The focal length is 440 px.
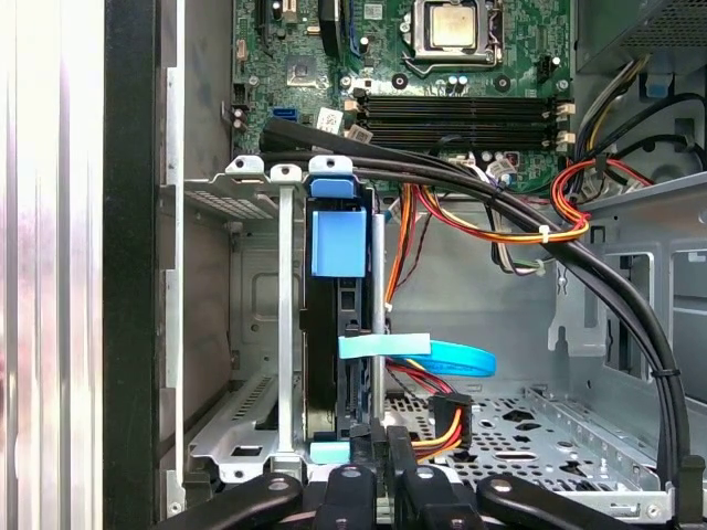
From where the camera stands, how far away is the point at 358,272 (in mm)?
172

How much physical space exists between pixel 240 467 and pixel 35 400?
0.833ft

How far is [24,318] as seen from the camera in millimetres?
328

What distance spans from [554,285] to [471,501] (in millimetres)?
201

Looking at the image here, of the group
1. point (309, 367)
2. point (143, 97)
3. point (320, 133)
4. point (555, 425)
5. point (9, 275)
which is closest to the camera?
point (143, 97)

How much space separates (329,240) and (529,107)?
21.9 cm

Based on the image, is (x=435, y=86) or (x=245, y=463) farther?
(x=435, y=86)

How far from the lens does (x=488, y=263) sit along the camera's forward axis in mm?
331

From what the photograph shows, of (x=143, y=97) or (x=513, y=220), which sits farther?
(x=513, y=220)

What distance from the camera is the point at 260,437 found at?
0.651 feet

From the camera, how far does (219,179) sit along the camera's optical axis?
0.17 meters

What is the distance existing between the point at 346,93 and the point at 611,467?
0.28 metres

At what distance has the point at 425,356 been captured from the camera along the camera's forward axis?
0.17 metres

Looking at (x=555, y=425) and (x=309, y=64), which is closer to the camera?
(x=555, y=425)

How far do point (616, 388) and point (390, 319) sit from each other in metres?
0.15

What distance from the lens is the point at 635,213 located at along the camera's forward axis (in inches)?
9.67

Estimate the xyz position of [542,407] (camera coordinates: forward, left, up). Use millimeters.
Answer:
(286, -124, -91)

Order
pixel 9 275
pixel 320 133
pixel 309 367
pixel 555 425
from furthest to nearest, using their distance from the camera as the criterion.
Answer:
1. pixel 9 275
2. pixel 555 425
3. pixel 320 133
4. pixel 309 367

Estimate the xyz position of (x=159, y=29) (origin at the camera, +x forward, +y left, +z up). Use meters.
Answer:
(0.158, 0.071, 0.088)

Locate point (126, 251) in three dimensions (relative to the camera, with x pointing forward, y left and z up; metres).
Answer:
(0.155, 0.081, 0.007)

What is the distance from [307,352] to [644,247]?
0.19 meters

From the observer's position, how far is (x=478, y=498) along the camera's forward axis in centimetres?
10.2

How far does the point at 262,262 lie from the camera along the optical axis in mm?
325
